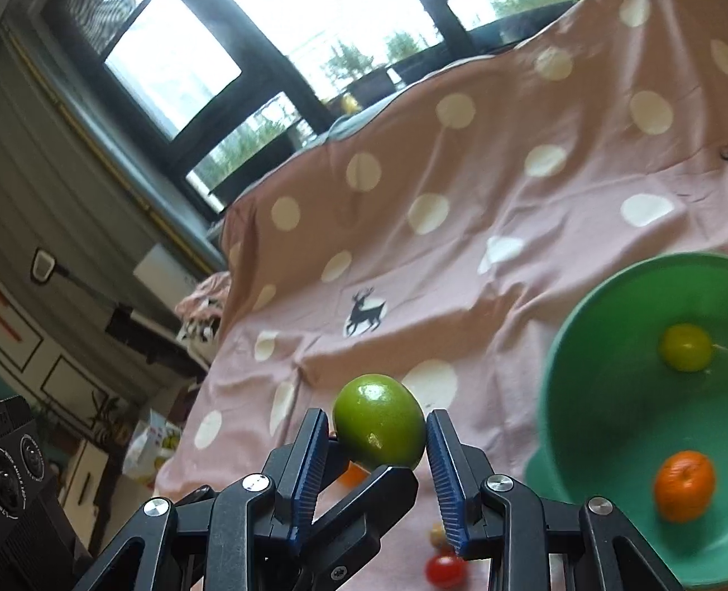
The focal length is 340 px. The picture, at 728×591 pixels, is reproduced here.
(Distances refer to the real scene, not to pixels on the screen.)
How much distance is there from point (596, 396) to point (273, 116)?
1351 millimetres

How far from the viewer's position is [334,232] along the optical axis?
0.65 meters

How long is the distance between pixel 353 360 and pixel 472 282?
0.517 feet

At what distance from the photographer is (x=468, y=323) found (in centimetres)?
31.6

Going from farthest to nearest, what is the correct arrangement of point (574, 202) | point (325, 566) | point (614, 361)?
1. point (574, 202)
2. point (614, 361)
3. point (325, 566)

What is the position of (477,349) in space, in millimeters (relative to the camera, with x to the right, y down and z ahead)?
(107, 50, 309)

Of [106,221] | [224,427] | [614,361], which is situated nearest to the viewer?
[614,361]

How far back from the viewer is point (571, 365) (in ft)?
0.59

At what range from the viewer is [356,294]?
51.2 cm

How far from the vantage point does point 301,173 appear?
64.0 centimetres

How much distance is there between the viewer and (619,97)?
0.34 meters

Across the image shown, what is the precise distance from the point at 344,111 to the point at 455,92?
0.83 meters

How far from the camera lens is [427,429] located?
0.11 meters

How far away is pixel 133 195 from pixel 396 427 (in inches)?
53.80

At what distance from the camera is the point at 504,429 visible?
226 millimetres

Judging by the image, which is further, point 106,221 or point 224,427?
point 106,221

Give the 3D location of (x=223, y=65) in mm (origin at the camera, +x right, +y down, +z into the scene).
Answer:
(-541, -900, 1028)

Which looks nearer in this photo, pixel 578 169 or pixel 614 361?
pixel 614 361

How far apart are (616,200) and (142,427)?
136.1 centimetres

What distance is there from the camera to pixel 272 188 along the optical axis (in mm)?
678

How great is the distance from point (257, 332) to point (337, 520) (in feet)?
1.87

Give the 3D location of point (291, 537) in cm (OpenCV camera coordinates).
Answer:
(-1.7, 5.2, 6.0)

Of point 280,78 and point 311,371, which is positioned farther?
point 280,78
